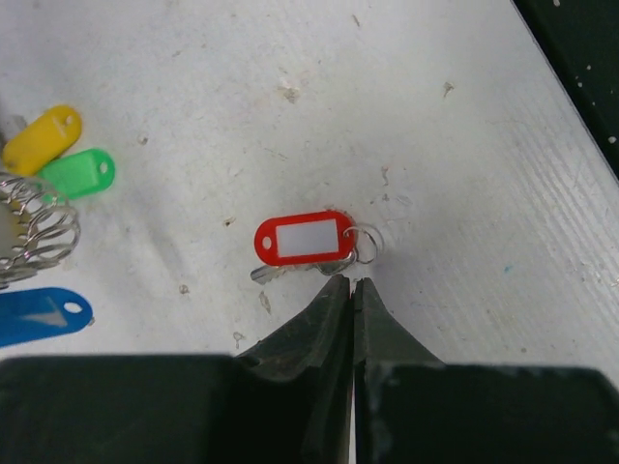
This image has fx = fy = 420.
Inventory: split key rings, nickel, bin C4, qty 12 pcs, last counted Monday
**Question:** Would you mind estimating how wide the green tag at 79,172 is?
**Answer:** ~22 mm.

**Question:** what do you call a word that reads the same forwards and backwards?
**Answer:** A palindrome

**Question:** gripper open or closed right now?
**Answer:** Closed, fingertips together

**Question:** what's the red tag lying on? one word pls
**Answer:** Tabletop

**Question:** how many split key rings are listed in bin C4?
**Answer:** Bin C4 lists 12 pcs of split key rings.

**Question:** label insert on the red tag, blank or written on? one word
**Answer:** Blank

